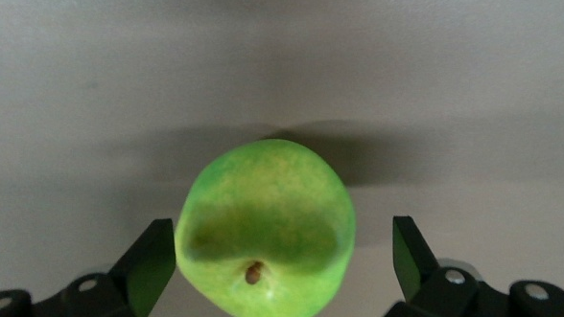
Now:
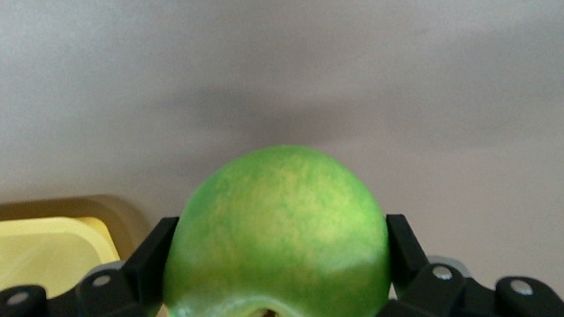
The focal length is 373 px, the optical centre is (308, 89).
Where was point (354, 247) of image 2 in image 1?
moved
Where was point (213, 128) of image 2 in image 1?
out of view
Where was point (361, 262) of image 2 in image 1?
moved
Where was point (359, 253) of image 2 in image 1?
moved
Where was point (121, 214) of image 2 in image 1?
out of view
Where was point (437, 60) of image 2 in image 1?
[111, 125]
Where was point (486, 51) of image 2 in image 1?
[164, 122]
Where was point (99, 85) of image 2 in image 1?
out of view
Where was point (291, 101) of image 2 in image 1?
out of view
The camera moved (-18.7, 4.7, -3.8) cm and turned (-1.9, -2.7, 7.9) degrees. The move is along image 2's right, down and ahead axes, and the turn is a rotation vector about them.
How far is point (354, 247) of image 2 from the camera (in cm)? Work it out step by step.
Same point in image 1: it moved, so can't triangulate
Estimated depth ~ 11.4 cm
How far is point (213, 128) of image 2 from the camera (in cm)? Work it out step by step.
Same point in image 1: out of view, so can't triangulate
Estimated depth ~ 28.7 cm
